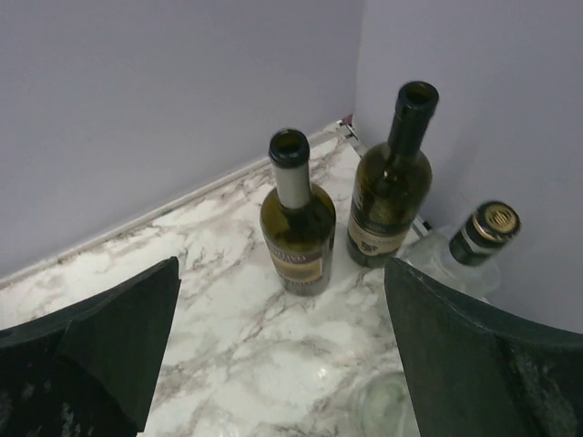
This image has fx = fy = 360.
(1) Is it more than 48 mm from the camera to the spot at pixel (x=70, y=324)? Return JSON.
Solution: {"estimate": true}
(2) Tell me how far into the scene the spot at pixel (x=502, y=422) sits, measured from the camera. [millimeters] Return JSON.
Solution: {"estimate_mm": 67}
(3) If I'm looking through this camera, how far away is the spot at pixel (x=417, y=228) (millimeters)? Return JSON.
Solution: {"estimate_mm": 555}
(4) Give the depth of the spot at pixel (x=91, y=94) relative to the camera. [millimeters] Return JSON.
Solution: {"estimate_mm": 383}
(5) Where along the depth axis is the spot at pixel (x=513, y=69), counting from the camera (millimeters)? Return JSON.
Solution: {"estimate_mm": 314}
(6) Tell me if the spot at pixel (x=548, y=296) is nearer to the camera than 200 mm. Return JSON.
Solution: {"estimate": false}
